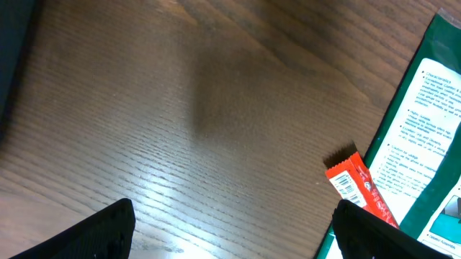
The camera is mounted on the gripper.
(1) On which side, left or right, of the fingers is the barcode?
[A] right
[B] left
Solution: [A] right
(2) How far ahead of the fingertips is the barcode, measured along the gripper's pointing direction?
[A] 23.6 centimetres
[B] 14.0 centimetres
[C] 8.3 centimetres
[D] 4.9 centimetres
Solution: [C] 8.3 centimetres
